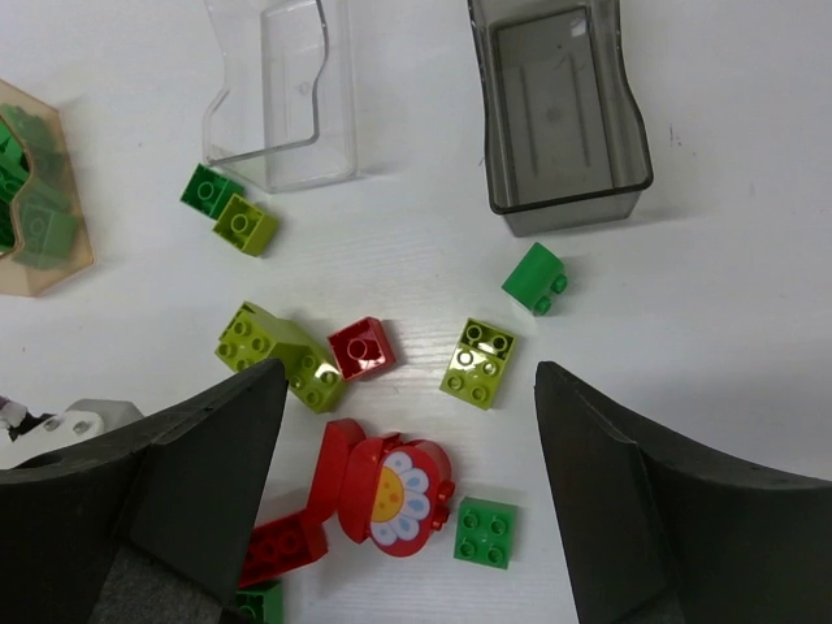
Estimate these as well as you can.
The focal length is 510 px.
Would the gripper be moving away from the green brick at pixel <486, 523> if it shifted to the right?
No
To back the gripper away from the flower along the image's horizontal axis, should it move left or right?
right
